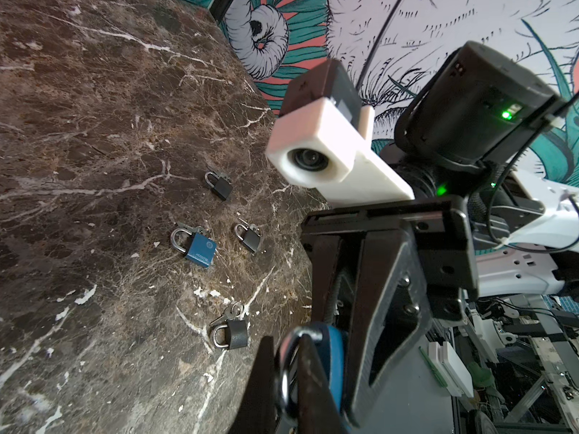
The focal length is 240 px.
- Let me know the length of the smaller blue padlock located at (202, 250).
- 63 millimeters
- The dark padlock located at (221, 187) and the small silver key located at (233, 312): which of them is farther from the lens?
- The dark padlock
- what's the real distance the small silver key located at (233, 312) to the dark padlock located at (221, 187)
- 189 millimeters
- Estimate depth: the smaller blue padlock located at (202, 250).
- 339 millimeters
